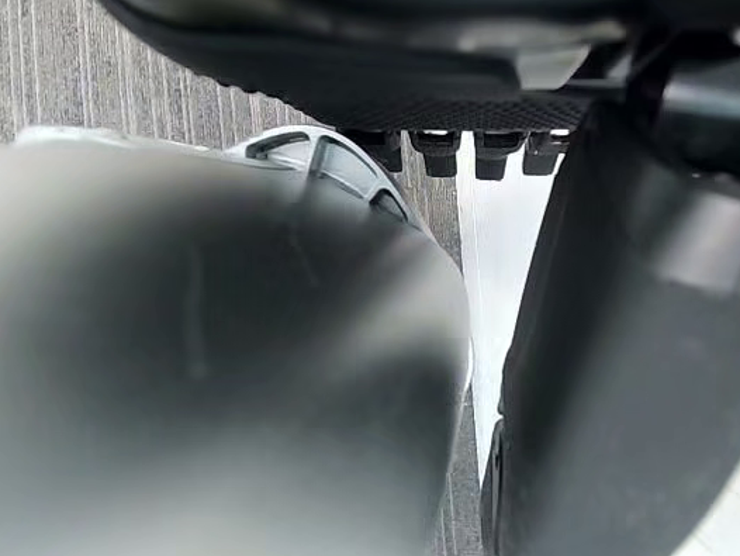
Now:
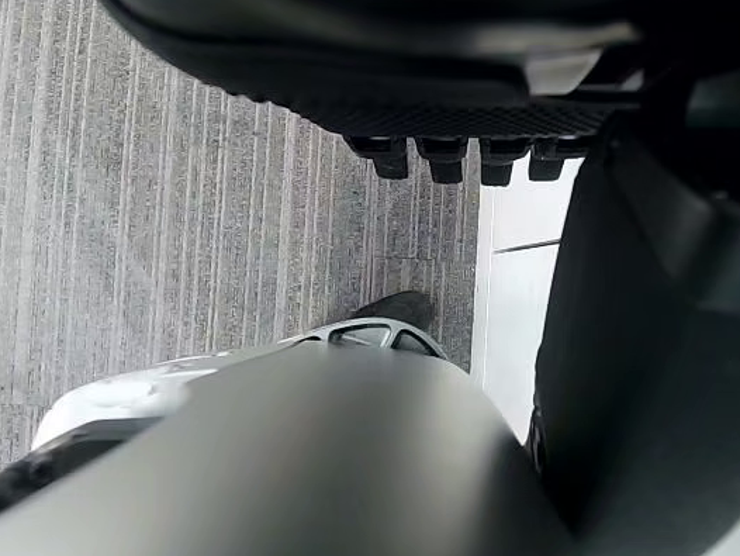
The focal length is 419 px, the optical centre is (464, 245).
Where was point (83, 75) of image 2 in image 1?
[30, 37]
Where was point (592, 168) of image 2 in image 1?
on the gripper
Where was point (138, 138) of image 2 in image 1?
[96, 95]
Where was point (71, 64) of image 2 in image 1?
[16, 28]
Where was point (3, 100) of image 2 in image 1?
out of view
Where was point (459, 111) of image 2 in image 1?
on the gripper
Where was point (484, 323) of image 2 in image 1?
[473, 238]
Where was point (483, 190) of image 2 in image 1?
hidden
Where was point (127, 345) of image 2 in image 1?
hidden
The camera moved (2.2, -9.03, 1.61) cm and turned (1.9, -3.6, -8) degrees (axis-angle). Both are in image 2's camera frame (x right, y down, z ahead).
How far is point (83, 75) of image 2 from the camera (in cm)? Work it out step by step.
In image 1: (30, 37)
Lens distortion: too large to triangulate
Depth by eye: about 52.3 cm
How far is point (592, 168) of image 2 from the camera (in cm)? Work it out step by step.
In image 1: it moves with the camera, so can't triangulate
Depth by eye: about 6.0 cm
